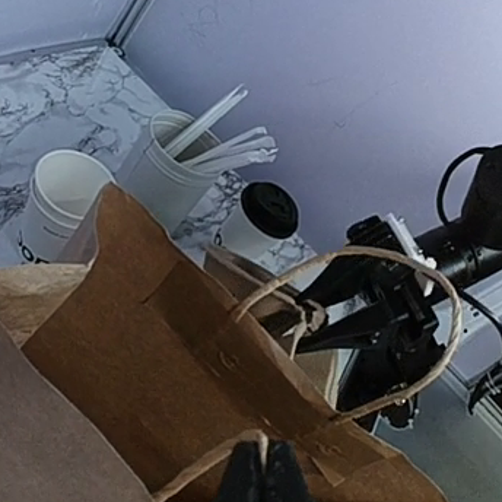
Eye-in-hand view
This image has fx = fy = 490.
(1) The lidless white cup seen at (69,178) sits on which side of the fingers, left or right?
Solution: left
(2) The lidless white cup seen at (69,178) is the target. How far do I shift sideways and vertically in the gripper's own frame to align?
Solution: Left by 18.9 centimeters; down by 8.3 centimeters.
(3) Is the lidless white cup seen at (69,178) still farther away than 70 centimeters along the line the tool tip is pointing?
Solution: No.
